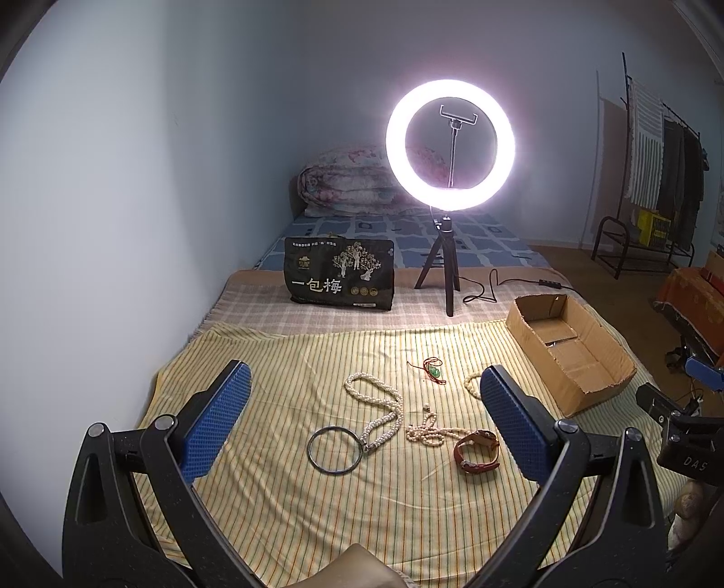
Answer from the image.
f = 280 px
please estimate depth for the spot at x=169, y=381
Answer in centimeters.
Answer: ~37.7 cm
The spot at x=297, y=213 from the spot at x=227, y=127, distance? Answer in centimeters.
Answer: ~75.8 cm
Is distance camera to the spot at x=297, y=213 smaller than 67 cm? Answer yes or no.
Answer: No
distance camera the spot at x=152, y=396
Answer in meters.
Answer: ~0.359 m
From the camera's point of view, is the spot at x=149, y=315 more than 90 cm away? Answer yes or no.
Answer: No
